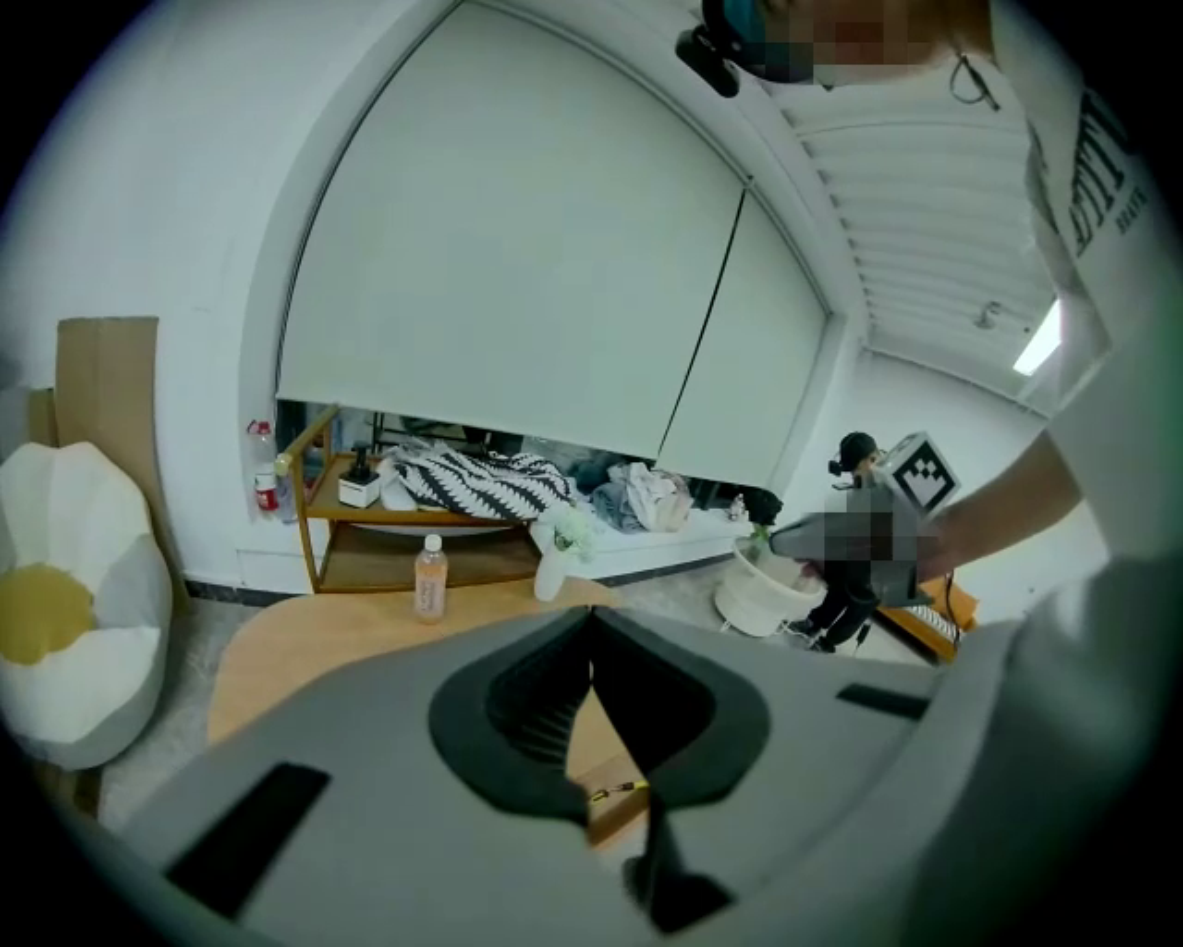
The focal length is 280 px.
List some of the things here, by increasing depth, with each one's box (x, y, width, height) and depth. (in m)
- black and white blanket: [386, 448, 187, 74], 0.660 m
- white vase: [534, 546, 37, 55], 0.702 m
- white basket: [715, 540, 111, 98], 1.406 m
- grey clothes pile: [592, 462, 99, 71], 1.470 m
- white roller blind: [658, 198, 166, 288], 1.864 m

